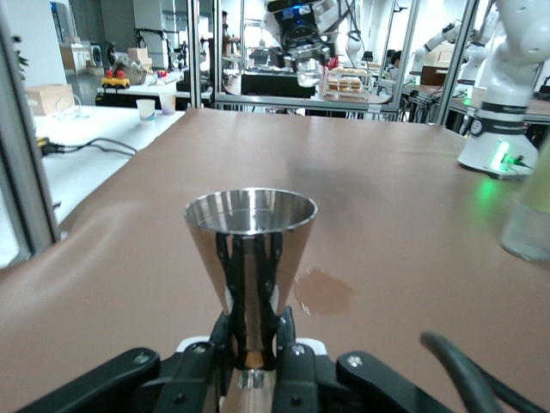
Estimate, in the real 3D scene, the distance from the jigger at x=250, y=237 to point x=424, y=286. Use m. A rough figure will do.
Approximately 0.44 metres
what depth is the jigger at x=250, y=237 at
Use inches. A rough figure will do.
Approximately 4 inches
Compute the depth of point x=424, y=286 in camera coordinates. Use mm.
Approximately 469 millimetres
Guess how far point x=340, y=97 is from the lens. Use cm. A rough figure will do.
Approximately 230 centimetres
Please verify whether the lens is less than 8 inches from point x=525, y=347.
No
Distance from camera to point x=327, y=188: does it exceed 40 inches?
No
